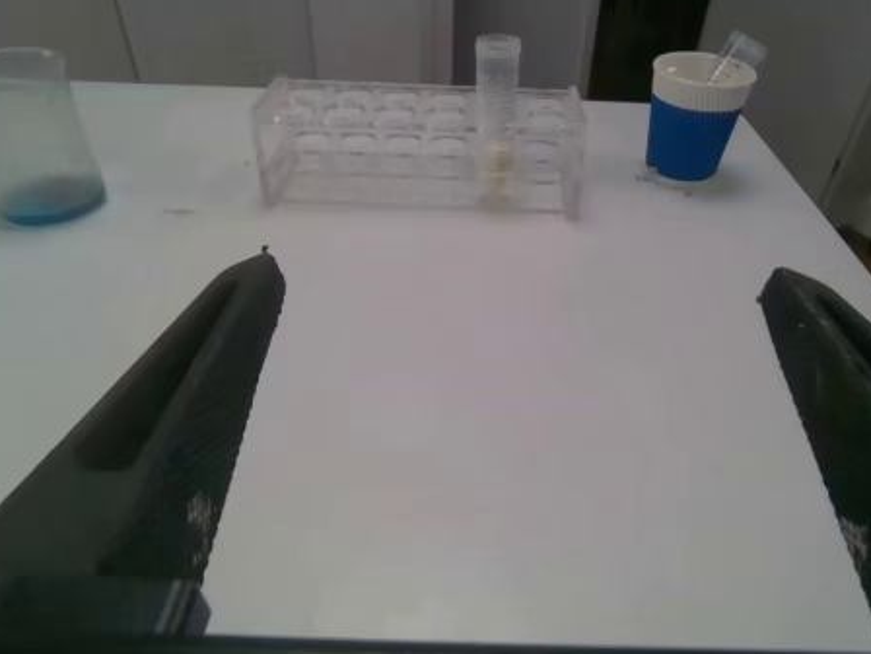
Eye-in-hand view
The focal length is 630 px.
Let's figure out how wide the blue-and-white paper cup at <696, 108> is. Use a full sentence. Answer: The blue-and-white paper cup at <696, 108> is approximately 6.4cm in width.
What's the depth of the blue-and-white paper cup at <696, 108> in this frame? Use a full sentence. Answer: The camera is separated from the blue-and-white paper cup at <696, 108> by 47.3cm.
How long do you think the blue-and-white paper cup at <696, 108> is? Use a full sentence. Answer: The maximum extent of the blue-and-white paper cup at <696, 108> is roughly 10.3cm.
